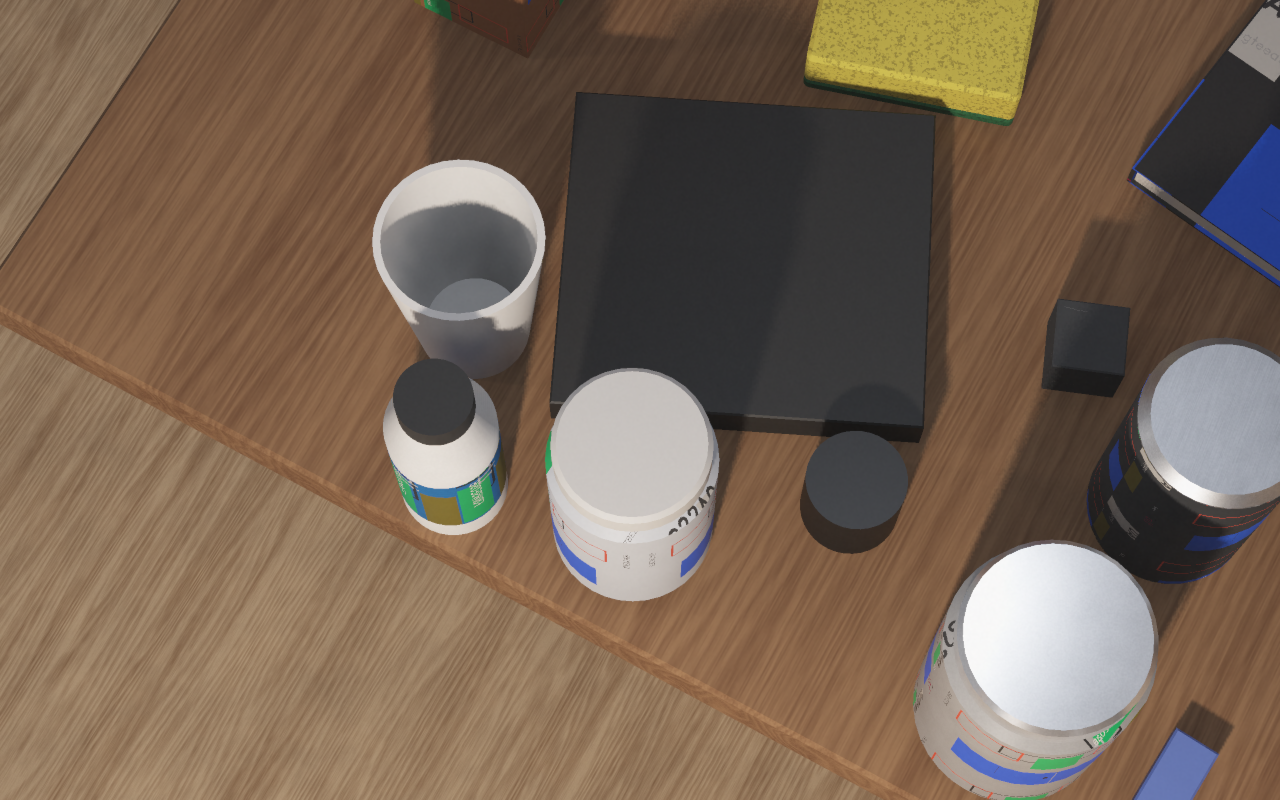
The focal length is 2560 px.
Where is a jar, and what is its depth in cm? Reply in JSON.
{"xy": [632, 483], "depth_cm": 93.5}
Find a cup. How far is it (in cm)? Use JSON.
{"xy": [463, 262], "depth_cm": 106.6}
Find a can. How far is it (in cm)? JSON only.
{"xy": [1191, 463], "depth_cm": 93.1}
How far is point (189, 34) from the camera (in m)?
1.120
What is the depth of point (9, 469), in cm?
174.3
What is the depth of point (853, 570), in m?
1.045
